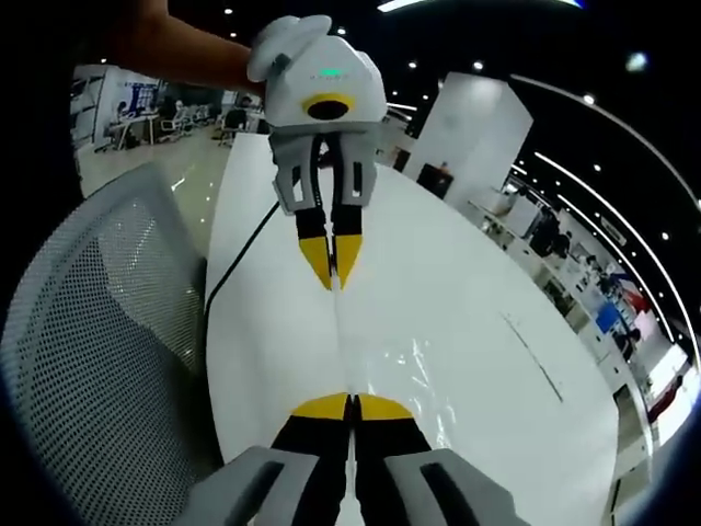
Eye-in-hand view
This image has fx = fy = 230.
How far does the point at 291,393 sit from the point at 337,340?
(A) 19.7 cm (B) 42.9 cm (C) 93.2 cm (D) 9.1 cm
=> (D) 9.1 cm
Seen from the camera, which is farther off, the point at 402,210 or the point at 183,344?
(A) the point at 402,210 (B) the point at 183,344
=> (A) the point at 402,210
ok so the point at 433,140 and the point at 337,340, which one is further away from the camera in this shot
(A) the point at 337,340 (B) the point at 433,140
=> (B) the point at 433,140
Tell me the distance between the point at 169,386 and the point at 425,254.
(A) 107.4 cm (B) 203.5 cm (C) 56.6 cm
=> (C) 56.6 cm
